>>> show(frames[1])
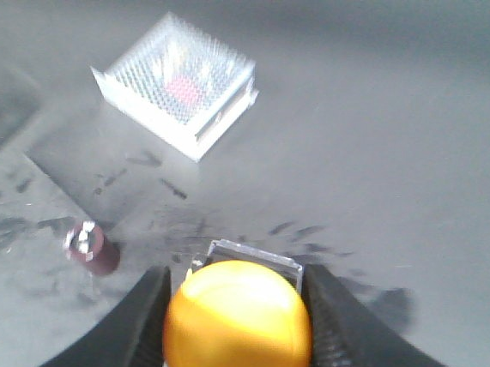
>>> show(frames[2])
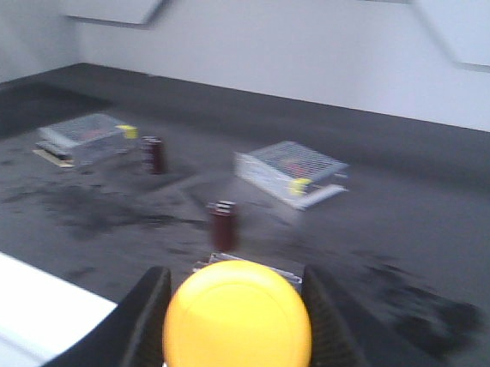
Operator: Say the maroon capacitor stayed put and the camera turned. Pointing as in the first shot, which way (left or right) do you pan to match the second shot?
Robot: left
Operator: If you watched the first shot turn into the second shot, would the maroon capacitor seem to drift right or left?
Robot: right
